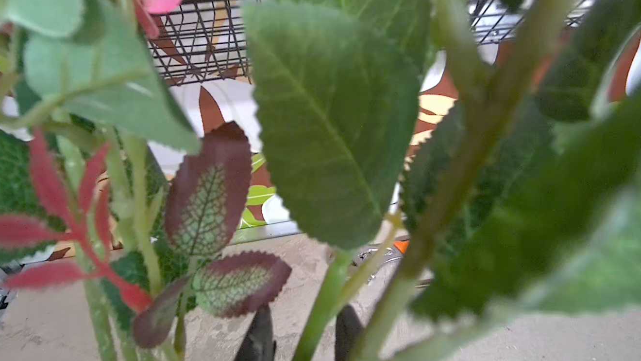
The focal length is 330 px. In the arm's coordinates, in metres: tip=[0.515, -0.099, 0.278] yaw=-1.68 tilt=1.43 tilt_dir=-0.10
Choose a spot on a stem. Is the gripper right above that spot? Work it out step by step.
Stem: pixel (307, 335)
Where the gripper would land: (304, 324)
Offset right in the image ≈ 0.001 m
Offset up in the image ≈ -0.007 m
Image right, in the arm's axes = (cos(yaw), sin(yaw)) = (cos(-1.68), sin(-1.68)) = (-0.109, -0.994)
Image up, in the arm's axes = (-sin(yaw), cos(yaw)) = (0.994, -0.109)
Move = offset right · image right + offset up · image up = 0.001 · (-0.109, -0.994) + (-0.007) · (0.994, -0.109) = (-0.007, 0.000) m
Target = tip + move = (0.515, -0.099) + (-0.007, 0.000) = (0.508, -0.099) m
Distance to move = √((-0.007)² + 0.000²) = 0.007 m
Lined up (within 0.02 m)? 0.007 < 0.02, so yes
